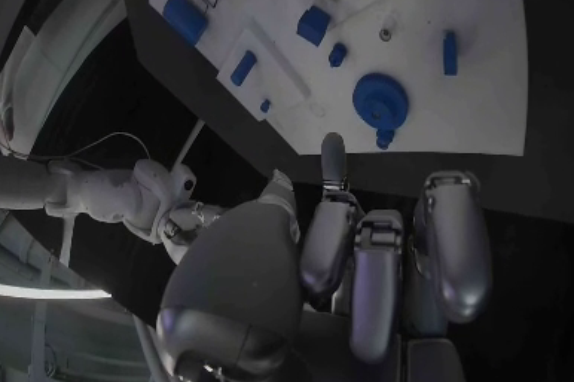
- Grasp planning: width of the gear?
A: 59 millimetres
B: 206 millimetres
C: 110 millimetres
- A: 59 millimetres
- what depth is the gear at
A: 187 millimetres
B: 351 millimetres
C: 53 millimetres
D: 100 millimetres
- A: 187 millimetres
